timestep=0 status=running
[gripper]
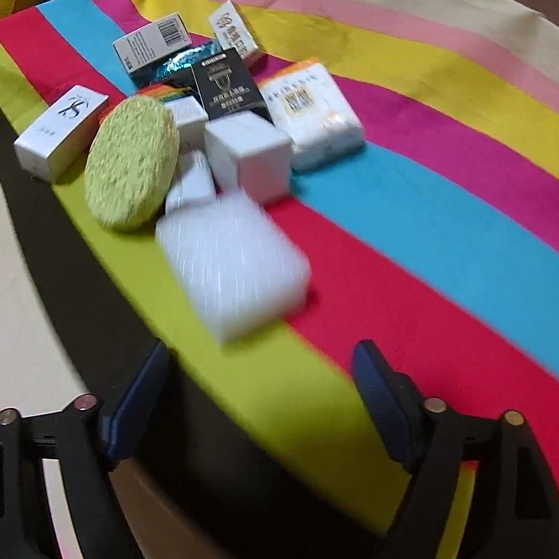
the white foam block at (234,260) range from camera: 12.1 centimeters
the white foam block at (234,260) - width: 4.8 centimeters
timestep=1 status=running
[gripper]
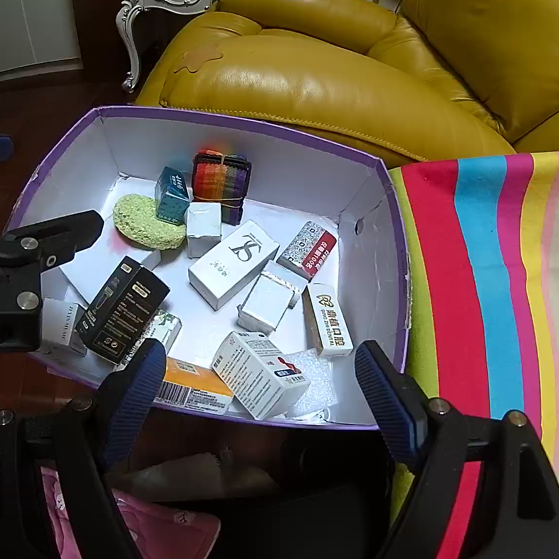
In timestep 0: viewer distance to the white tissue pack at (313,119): 17.2 centimeters
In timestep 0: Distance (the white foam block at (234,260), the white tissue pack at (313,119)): 10.8 centimeters
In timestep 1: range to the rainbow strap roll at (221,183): 28.2 centimeters
